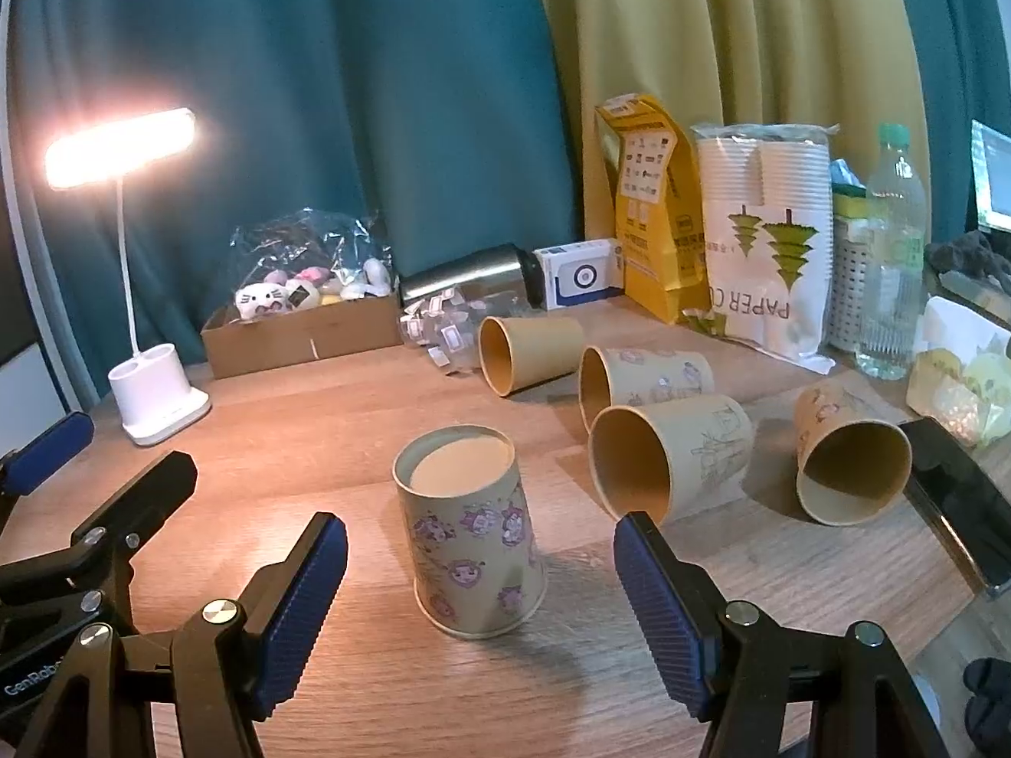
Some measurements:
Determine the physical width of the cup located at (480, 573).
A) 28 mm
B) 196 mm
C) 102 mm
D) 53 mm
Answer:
D
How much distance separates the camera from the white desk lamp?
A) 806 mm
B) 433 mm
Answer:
B
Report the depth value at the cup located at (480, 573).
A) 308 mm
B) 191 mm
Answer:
B
